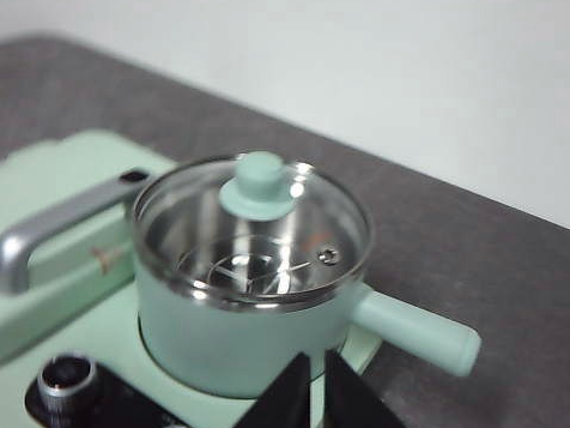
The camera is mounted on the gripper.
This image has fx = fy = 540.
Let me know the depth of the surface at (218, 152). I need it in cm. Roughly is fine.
73 cm
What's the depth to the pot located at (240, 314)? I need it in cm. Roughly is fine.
31 cm
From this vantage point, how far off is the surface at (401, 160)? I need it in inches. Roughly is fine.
30 in
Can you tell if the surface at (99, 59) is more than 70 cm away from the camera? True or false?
true
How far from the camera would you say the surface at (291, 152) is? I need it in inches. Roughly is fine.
30 in
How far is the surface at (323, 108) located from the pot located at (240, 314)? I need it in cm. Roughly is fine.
55 cm
